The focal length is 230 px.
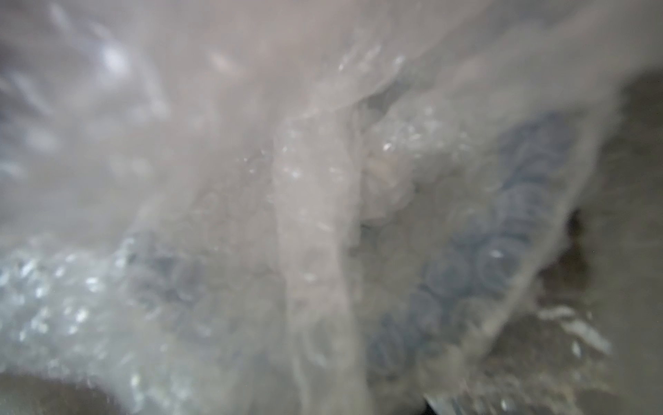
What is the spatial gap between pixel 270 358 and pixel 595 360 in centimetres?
12.1

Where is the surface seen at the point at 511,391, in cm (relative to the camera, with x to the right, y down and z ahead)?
(7.2, 6.9, 9.2)

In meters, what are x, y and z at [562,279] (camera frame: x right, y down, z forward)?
(0.087, 0.025, 0.086)

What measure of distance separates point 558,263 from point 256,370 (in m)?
0.125

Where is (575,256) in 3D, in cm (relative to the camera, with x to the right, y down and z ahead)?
(9.0, 1.7, 8.5)

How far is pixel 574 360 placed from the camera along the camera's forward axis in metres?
0.087

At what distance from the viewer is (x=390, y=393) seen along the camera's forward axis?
0.062 metres

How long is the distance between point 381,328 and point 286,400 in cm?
4.7

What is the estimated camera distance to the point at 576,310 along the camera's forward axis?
8.6cm

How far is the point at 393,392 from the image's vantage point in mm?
62

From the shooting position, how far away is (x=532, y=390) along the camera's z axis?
0.090 meters

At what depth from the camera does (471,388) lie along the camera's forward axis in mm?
96

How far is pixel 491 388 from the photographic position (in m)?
0.094

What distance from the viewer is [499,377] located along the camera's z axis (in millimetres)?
93

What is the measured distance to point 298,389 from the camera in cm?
8.0
